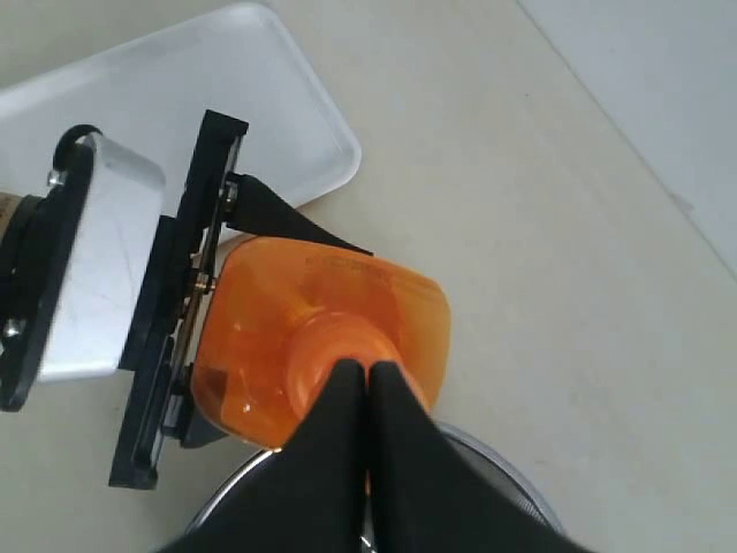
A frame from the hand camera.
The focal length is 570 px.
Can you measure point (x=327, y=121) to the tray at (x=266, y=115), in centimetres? 4.7
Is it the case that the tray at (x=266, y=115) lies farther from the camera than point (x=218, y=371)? yes
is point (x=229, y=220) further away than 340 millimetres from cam no
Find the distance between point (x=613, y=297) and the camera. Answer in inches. 15.4
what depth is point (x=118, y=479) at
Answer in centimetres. 25.2
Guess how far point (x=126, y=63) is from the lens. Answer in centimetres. 44.4
